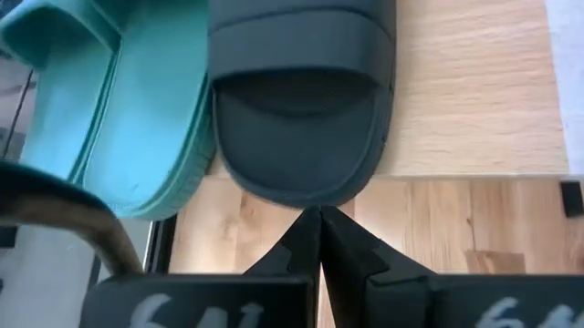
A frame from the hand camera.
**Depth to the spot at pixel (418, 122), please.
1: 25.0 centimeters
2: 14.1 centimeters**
2

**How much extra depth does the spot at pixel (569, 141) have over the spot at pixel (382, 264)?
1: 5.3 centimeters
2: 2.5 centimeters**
1

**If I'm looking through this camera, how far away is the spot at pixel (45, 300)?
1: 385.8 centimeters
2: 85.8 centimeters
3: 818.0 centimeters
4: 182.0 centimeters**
4

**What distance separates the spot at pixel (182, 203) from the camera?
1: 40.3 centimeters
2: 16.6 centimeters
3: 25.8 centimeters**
2

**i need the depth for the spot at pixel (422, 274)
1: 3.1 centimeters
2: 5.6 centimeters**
2

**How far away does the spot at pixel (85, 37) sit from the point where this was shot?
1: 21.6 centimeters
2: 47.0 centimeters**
1

